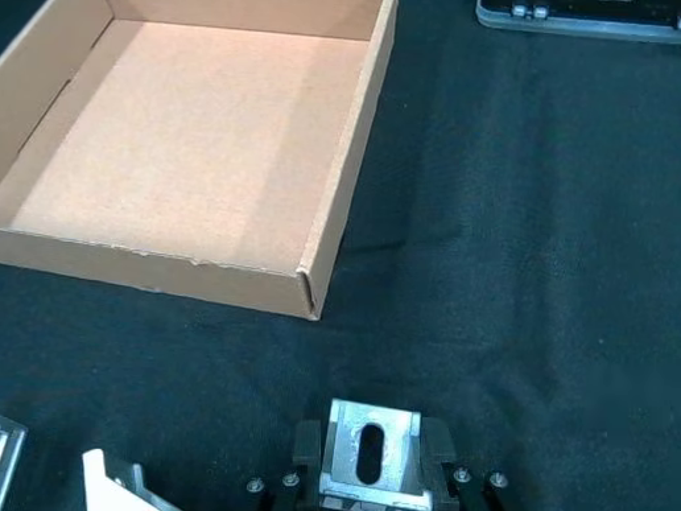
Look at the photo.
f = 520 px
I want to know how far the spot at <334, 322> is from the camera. Maybe 23.2cm.
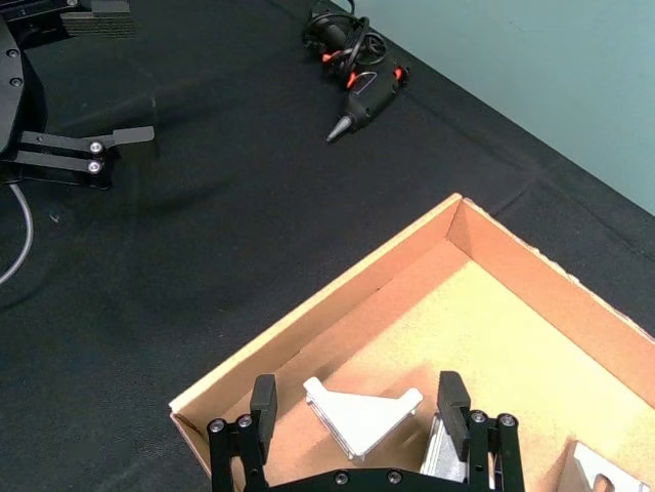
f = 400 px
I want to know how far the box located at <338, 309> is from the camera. Maybe 22.8cm.
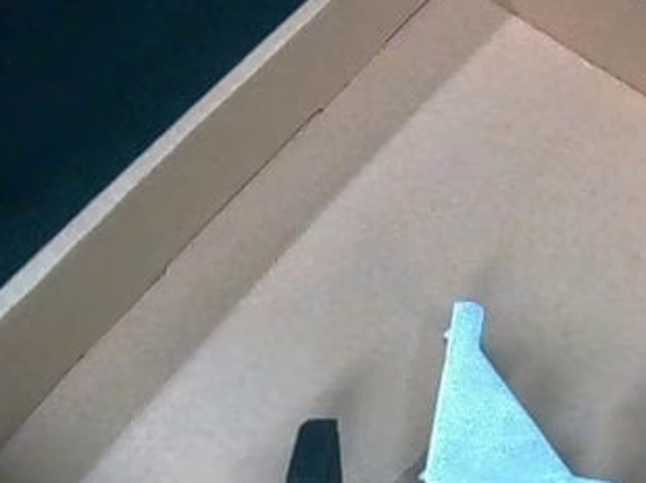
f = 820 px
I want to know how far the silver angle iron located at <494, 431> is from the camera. Maybe 17.0cm.
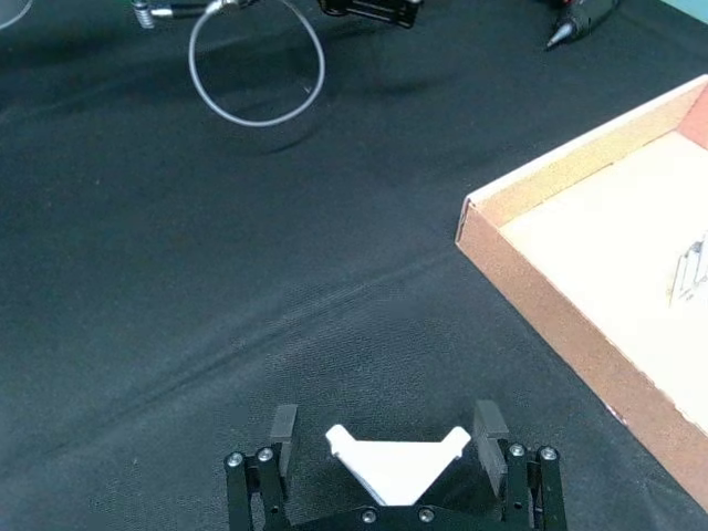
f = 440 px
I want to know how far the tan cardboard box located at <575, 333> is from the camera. Maybe 19.6cm.
